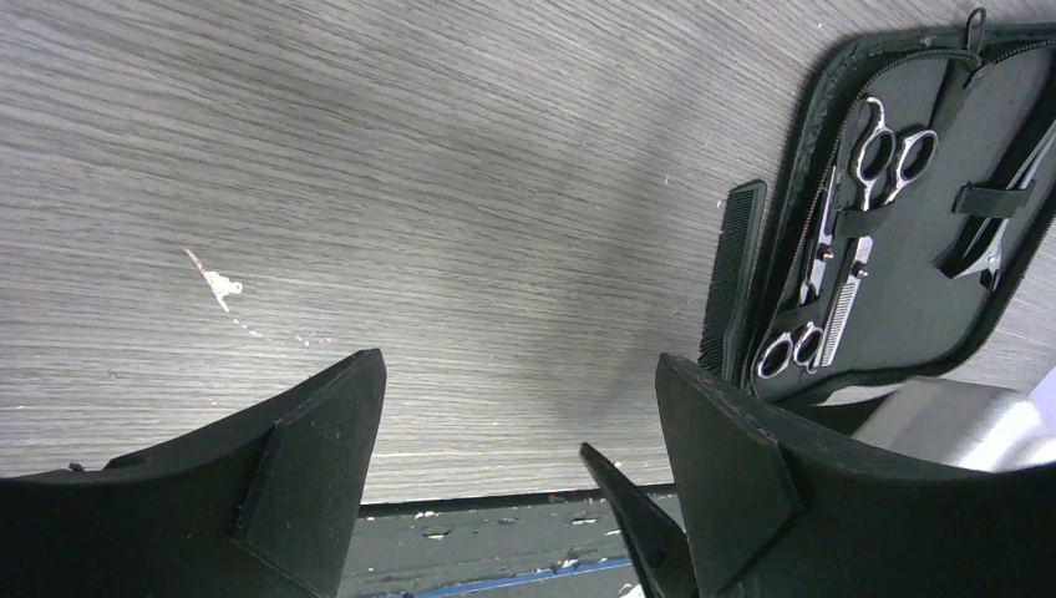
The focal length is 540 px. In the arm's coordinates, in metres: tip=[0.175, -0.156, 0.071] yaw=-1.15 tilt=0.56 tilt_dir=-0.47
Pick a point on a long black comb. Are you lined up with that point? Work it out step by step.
Long black comb: at (742, 217)
Going straight down, the gripper lands at: (444, 273)
Error right in the image ≈ 0.142 m
Error up in the image ≈ -0.001 m
Image right, in the arm's axes = (cos(yaw), sin(yaw)) = (cos(-1.15), sin(-1.15)) = (0.408, -0.913)
Image up, in the arm's axes = (-sin(yaw), cos(yaw)) = (0.913, 0.408)
Move = error right · image right + error up · image up = 0.142 · (0.408, -0.913) + (-0.001) · (0.913, 0.408) = (0.057, -0.130) m
New position = tip + move = (0.175, -0.156) + (0.057, -0.130) = (0.232, -0.286) m
Length of the move = √(0.057² + (-0.130)²) = 0.142 m
Lined up (within 0.02 m)? 0.142 ≥ 0.02, so no
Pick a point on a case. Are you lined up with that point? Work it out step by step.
Case: at (961, 81)
Going straight down, the gripper lands at: (444, 273)
Error right in the image ≈ 0.252 m
Error up in the image ≈ 0.054 m
Image right, in the arm's axes = (cos(yaw), sin(yaw)) = (cos(-1.15), sin(-1.15)) = (0.408, -0.913)
Image up, in the arm's axes = (-sin(yaw), cos(yaw)) = (0.913, 0.408)
Move = error right · image right + error up · image up = 0.252 · (0.408, -0.913) + 0.054 · (0.913, 0.408) = (0.152, -0.208) m
New position = tip + move = (0.175, -0.156) + (0.152, -0.208) = (0.327, -0.364) m
Length of the move = √(0.152² + (-0.208)²) = 0.258 m
Lined up (within 0.02 m)? 0.258 ≥ 0.02, so no
